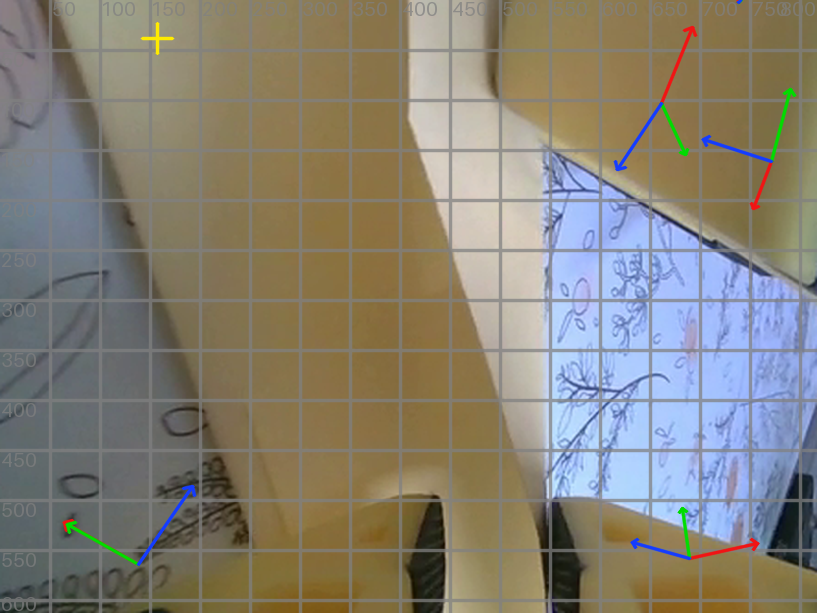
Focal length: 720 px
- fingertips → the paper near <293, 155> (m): 0.054
